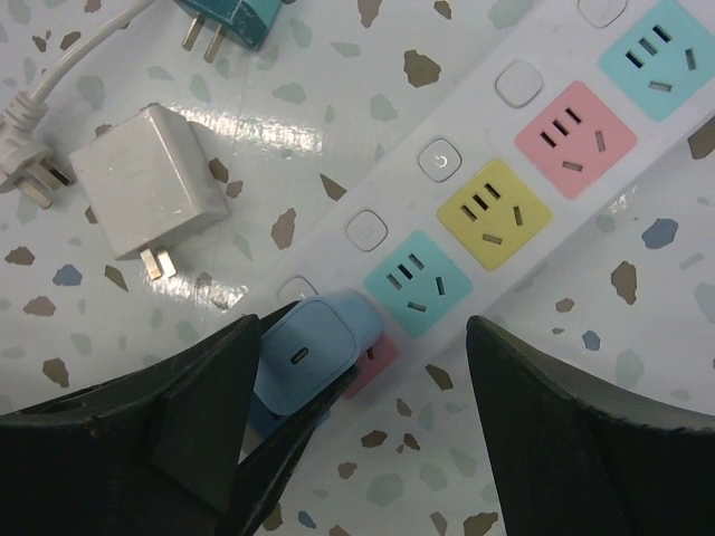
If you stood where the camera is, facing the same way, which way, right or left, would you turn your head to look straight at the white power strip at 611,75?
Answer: Right
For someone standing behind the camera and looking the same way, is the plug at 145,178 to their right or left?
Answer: Left
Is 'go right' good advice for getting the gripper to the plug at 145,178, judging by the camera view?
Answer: No
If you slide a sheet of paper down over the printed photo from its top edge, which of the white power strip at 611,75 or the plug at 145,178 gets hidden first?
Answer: The white power strip
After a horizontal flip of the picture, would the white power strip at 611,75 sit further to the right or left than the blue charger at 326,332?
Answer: Left
